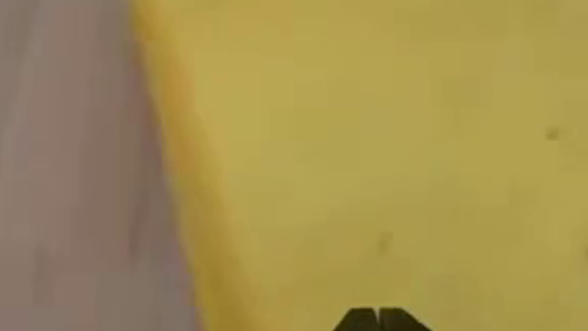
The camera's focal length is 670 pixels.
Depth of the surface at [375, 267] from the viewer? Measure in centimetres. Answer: Depth: 15.2 centimetres.
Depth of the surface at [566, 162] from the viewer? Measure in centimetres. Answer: Depth: 15.6 centimetres.
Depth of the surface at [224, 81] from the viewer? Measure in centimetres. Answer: Depth: 17.8 centimetres.
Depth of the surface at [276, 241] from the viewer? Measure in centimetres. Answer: Depth: 15.8 centimetres.
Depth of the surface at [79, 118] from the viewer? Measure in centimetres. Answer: Depth: 19.0 centimetres.
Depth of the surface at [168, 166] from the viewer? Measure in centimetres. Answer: Depth: 17.9 centimetres.
